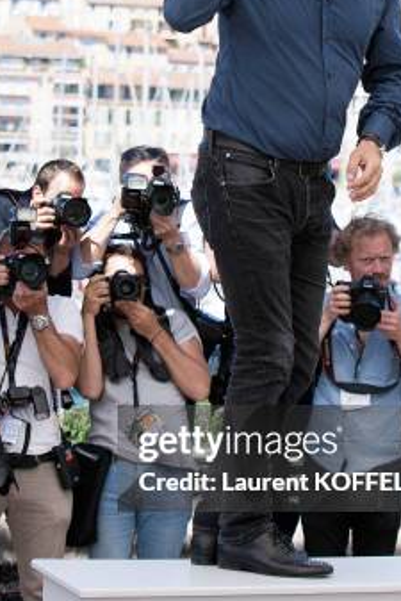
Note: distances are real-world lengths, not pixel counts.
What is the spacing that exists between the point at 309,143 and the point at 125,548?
199 cm

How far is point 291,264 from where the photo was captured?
4542 mm

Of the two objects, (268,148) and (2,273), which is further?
(2,273)

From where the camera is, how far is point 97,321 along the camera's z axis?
6017 mm

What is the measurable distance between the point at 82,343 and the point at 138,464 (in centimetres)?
38

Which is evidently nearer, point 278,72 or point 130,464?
point 278,72

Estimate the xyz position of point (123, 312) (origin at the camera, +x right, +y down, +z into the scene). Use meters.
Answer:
(-0.21, 0.03, 5.97)

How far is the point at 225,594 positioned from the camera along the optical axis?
13.8 feet

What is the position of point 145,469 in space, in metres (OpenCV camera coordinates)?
(-0.14, 0.44, 5.70)

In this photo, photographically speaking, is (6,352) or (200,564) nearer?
(200,564)

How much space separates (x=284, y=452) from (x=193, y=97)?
2592 inches

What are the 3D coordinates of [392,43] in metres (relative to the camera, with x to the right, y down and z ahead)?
(0.41, -0.55, 4.63)

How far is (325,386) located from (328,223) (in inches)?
52.5

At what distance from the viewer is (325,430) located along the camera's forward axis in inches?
199

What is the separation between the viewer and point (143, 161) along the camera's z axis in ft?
20.8

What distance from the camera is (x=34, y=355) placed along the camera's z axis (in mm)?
5955

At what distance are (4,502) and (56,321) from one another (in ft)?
1.71

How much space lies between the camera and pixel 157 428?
18.7ft

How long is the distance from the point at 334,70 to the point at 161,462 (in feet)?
3.92

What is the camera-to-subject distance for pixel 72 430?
6888 mm

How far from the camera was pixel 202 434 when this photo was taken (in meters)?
4.84
